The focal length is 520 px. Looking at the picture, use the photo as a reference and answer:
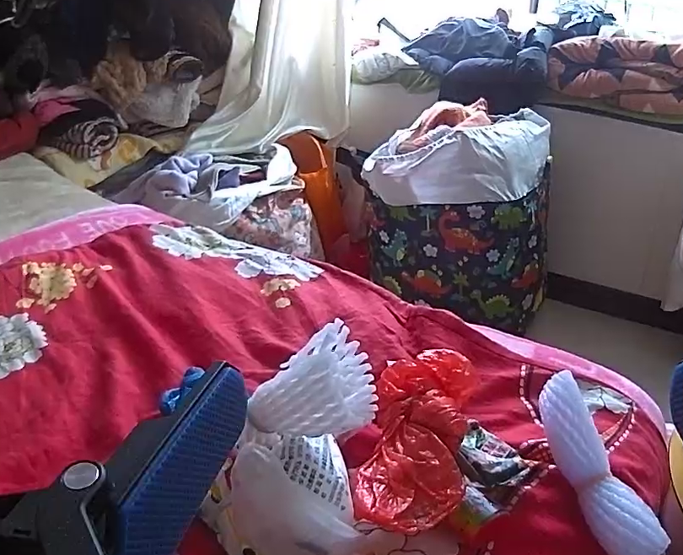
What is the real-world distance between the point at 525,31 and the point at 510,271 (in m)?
0.823

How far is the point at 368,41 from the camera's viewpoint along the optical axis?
1949mm

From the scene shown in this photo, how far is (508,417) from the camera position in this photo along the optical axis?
16.09 inches

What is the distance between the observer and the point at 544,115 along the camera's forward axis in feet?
4.855

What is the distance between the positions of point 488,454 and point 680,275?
4.059ft

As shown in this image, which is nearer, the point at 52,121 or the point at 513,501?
the point at 513,501

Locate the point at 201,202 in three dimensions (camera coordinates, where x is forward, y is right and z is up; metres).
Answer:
(1.395, -0.393, 0.199)

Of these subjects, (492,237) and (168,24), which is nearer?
(492,237)

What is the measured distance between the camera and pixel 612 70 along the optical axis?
52.44 inches

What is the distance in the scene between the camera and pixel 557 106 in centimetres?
145.0

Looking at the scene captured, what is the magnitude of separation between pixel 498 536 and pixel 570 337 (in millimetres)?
1305

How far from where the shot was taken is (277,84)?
179.1 centimetres

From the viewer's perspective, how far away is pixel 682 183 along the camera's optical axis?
128.1cm

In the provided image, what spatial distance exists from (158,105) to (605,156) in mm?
1502

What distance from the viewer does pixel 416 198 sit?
1.282 metres

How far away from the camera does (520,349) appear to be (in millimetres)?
517

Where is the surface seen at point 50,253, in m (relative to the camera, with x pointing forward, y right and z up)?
(0.616, -0.394, 0.021)

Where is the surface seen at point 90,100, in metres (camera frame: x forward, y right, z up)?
(1.557, -0.884, 0.562)

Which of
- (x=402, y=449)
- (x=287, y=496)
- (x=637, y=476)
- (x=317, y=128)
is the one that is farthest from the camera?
(x=317, y=128)

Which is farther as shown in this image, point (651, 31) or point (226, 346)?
point (651, 31)

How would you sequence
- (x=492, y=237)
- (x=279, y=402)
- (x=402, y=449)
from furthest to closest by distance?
(x=492, y=237), (x=402, y=449), (x=279, y=402)

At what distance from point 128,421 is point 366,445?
180 mm

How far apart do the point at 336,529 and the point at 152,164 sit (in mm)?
1648
